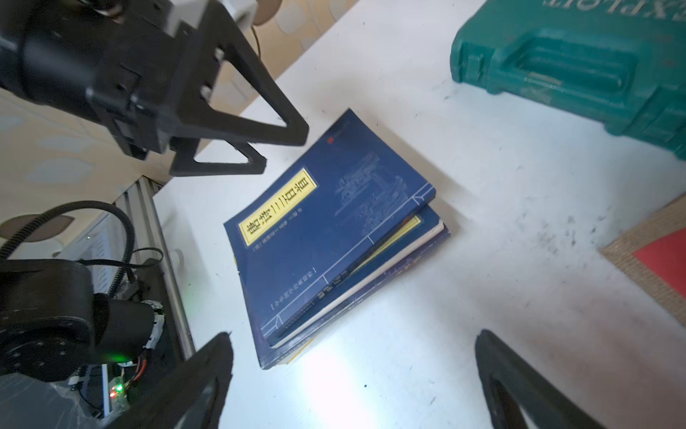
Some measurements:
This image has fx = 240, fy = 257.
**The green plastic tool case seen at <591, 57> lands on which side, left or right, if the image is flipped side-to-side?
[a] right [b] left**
[b] left

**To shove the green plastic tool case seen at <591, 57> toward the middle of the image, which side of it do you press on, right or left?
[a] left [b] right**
[b] right

